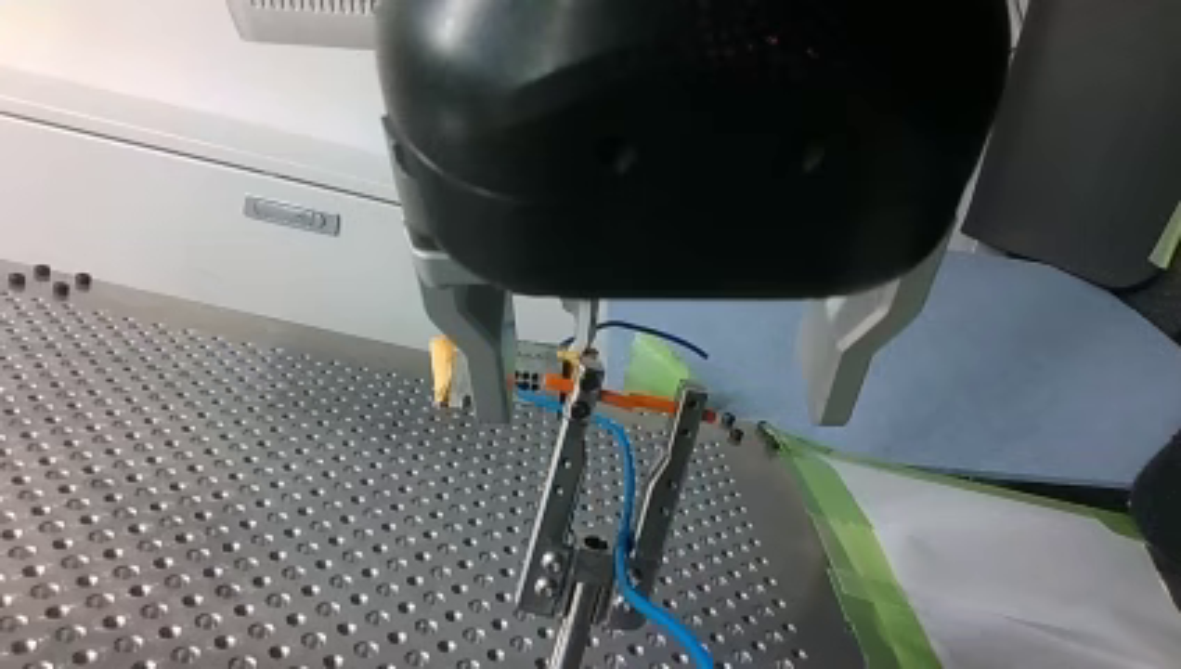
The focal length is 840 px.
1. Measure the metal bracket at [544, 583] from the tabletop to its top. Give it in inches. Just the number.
6.4
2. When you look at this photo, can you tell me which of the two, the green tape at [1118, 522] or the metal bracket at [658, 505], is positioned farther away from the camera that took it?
green tape
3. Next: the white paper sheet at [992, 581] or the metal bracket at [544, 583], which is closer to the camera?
metal bracket
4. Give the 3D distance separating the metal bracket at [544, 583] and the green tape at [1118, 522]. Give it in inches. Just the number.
25.9
